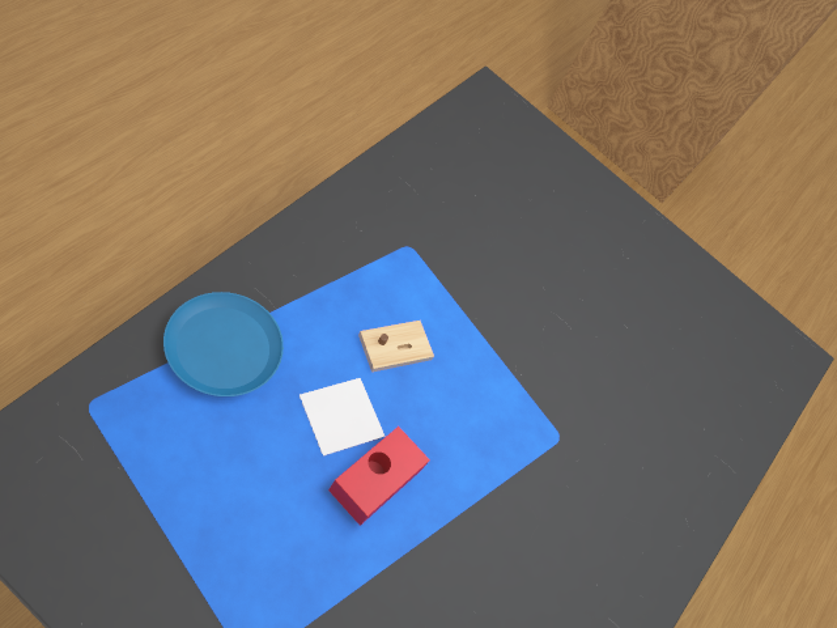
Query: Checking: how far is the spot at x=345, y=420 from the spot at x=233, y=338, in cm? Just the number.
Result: 17.8
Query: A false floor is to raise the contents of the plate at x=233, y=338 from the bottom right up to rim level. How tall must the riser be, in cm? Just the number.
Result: 1.2
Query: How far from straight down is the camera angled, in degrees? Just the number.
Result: 35
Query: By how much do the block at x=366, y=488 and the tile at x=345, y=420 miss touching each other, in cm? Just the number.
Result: 0.5
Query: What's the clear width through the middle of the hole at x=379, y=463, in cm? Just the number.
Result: 2.9
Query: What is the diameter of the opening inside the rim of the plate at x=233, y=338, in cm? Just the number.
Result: 14.3
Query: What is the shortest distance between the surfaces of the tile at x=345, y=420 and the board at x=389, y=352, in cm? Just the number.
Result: 2.0
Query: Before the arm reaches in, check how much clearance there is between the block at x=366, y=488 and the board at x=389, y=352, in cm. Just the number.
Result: 9.3
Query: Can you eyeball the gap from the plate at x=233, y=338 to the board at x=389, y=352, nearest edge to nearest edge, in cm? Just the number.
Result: 10.7
